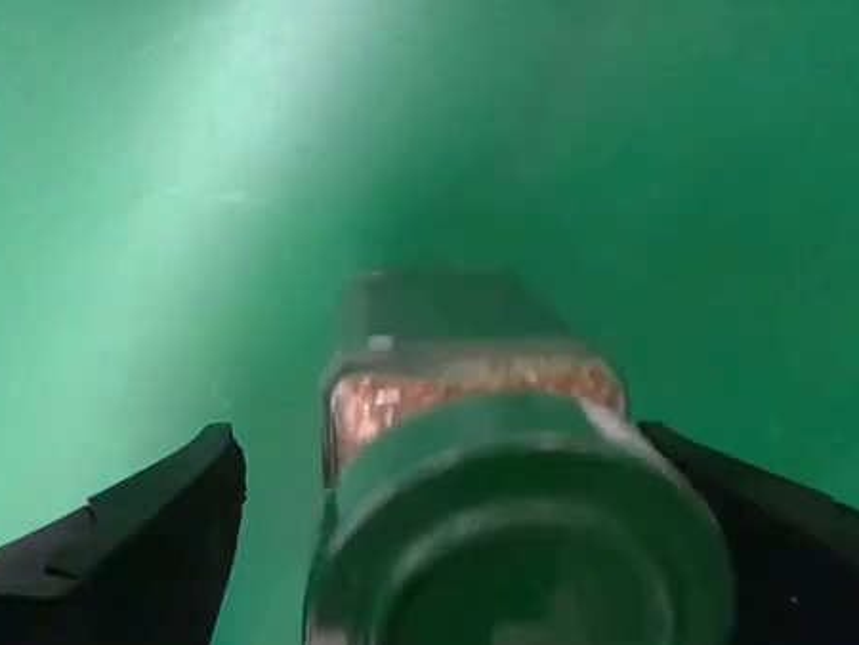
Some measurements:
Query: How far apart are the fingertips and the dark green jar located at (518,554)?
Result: 4.7 cm.
